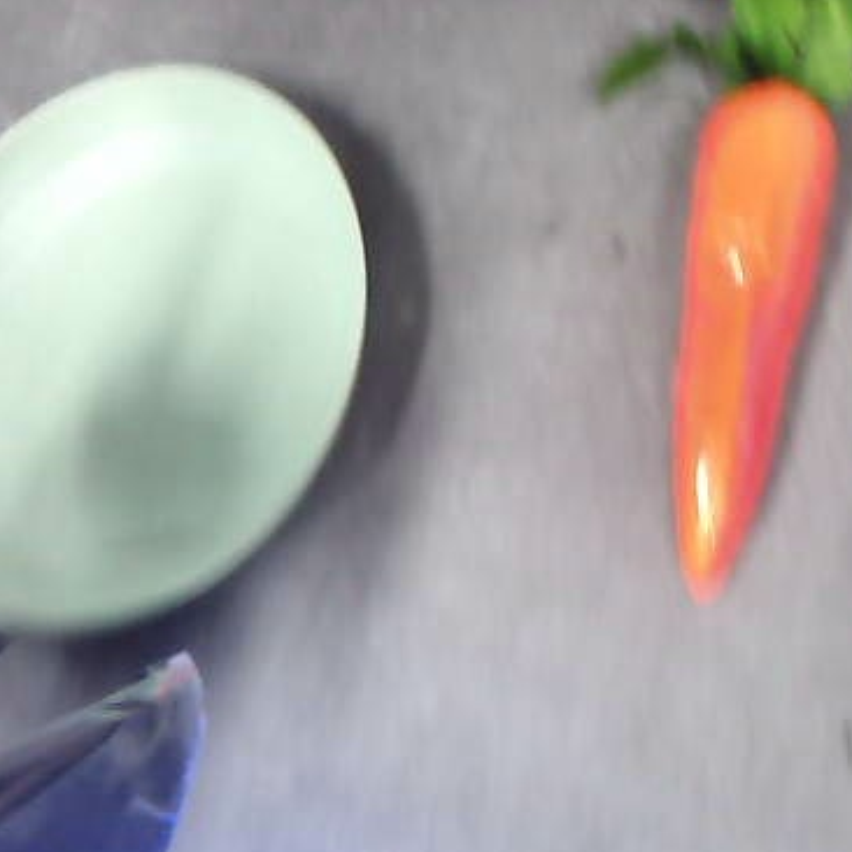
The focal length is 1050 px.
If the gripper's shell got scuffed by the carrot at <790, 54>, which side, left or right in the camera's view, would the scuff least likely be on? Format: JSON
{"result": "left"}
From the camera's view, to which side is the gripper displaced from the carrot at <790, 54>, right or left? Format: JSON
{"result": "left"}
